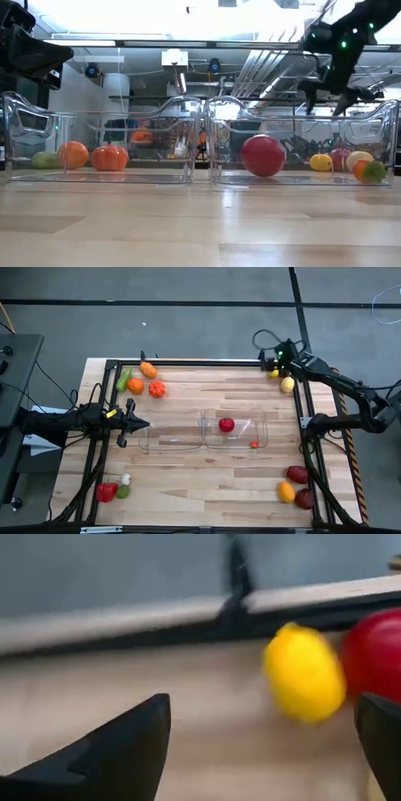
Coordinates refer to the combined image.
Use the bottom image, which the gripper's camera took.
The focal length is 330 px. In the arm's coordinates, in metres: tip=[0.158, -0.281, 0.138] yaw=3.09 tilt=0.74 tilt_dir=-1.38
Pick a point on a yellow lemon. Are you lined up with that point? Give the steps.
Yellow lemon: pixel (302, 673)
Where the gripper would land, going straight down: (294, 744)
Error right in the image ≈ 0.010 m
Error up in the image ≈ 0.041 m
Image right, in the arm's axes = (cos(yaw), sin(yaw)) = (cos(3.09), sin(3.09)) = (-0.999, 0.052)
Image up, in the arm's axes = (-sin(yaw), cos(yaw)) = (-0.052, -0.999)
Move = error right * image right + error up * image up = 0.010 * (-0.999, 0.052) + 0.041 * (-0.052, -0.999) = (-0.012, -0.040) m
New position = tip + move = (0.158, -0.281) + (-0.012, -0.040) = (0.146, -0.321) m
Length of the move = sqrt((-0.012)^2 + (-0.040)^2) = 0.042 m
Lined up (within 0.02 m)? 0.042 >= 0.02, so no
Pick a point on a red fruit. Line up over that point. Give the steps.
Red fruit: pixel (399, 658)
Where the gripper would land, going straight down: (294, 744)
Error right in the image ≈ 0.069 m
Error up in the image ≈ 0.045 m
Image right, in the arm's axes = (cos(yaw), sin(yaw)) = (cos(3.09), sin(3.09)) = (-0.999, 0.052)
Image up, in the arm's axes = (-sin(yaw), cos(yaw)) = (-0.052, -0.999)
Move = error right * image right + error up * image up = 0.069 * (-0.999, 0.052) + 0.045 * (-0.052, -0.999) = (-0.071, -0.041) m
New position = tip + move = (0.158, -0.281) + (-0.071, -0.041) = (0.087, -0.322) m
Length of the move = sqrt((-0.071)^2 + (-0.041)^2) = 0.082 m
Lined up already (within 0.02 m)? 0.082 >= 0.02, so no
